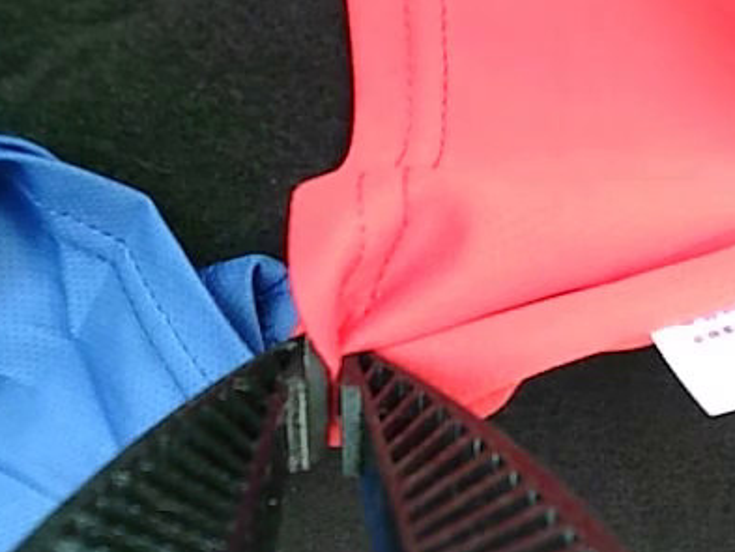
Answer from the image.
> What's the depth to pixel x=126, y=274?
Maybe 6.2 in.
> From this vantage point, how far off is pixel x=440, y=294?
Approximately 5.8 in.
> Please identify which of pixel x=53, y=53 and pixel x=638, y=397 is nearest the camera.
I'd say pixel x=53, y=53.
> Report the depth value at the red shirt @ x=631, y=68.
Roughly 5.8 in from the viewpoint.
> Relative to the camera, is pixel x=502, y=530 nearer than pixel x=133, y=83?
Yes
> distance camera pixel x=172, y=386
Somewhere near 6.1 in.
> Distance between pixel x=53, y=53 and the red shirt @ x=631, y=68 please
The distance is about 4.1 in.
